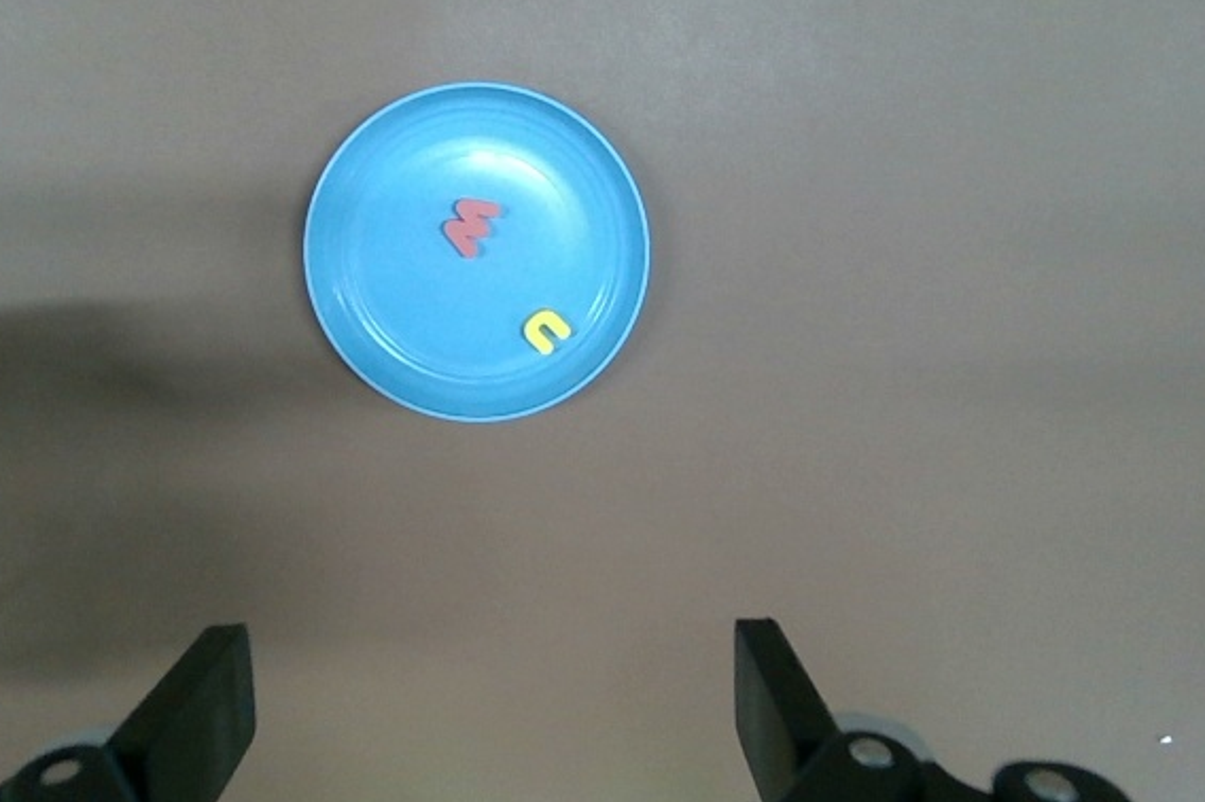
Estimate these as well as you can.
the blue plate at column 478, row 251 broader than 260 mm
No.

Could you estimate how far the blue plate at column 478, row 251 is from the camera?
48.9 cm from the camera.

